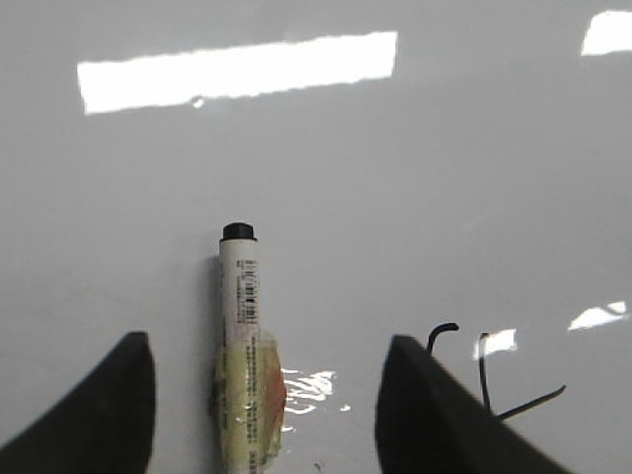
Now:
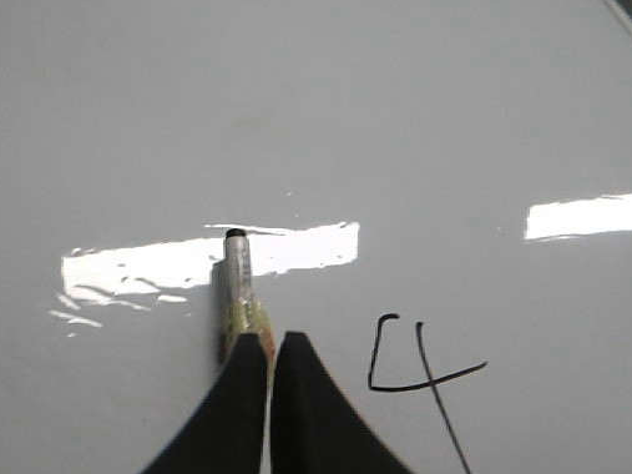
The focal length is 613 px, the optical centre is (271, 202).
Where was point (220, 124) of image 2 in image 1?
[222, 35]
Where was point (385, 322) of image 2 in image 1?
[440, 336]
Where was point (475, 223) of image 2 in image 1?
[575, 181]
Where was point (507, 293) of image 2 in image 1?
[606, 286]
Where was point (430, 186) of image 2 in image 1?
[519, 125]
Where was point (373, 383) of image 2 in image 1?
hidden
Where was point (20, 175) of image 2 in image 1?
out of view
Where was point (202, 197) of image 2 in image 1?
[194, 159]
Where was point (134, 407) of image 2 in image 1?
out of view
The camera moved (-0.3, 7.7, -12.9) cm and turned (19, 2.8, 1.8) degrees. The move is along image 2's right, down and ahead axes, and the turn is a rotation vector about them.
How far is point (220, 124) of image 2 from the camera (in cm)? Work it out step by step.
In image 1: (222, 35)
Lens distortion: small
Without the rotation = (222, 35) rotated by (-19, -2.8, -1.8) degrees = (192, 244)
Parallax in y = 244 - 124 = 120 px
Pixels from centre = 244 - 202 = 42 px
Depth = (focal length × move down - pixels from centre × move ahead) / parallax = (613 × 7.7 - 42 × (-12.9)) / 120 = (4720.1 - (-541.8)) / 120 = 5261.9 / 120 = 43.8 cm
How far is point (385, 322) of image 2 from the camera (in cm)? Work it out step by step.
In image 1: (440, 336)
Lens distortion: small
Without the rotation = (440, 336) rotated by (-19, -2.8, -1.8) degrees = (437, 565)
Parallax in y = 565 - 322 = 243 px
Pixels from centre = 565 - 202 = 363 px
Depth = (focal length × move down - pixels from centre × move ahead) / parallax = (613 × 7.7 - 363 × (-12.9)) / 243 = (4720.1 - (-4682.7)) / 243 = 9402.8 / 243 = 38.7 cm
